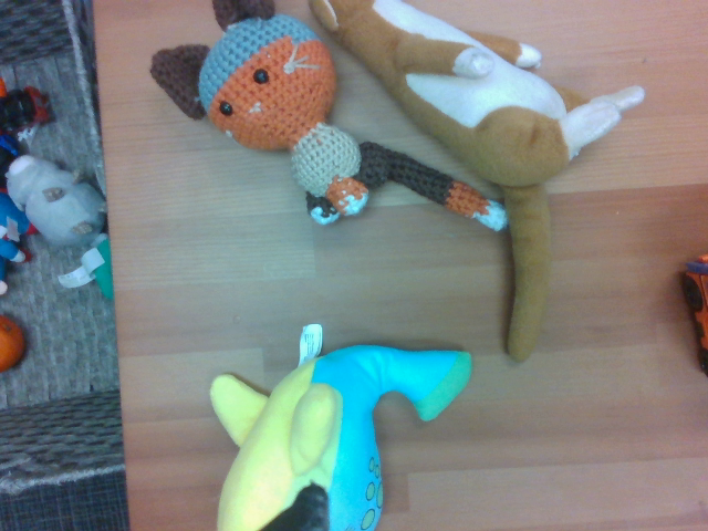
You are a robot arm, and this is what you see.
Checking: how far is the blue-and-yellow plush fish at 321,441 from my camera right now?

About 0.328 m from the camera.

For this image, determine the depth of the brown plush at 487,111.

0.371 m.

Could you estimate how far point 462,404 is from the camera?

Somewhere near 0.422 m.

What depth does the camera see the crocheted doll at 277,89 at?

0.378 m or so.

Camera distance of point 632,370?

The camera is 0.421 m from point 632,370.

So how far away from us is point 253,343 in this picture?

It's roughly 0.426 m from the lens.

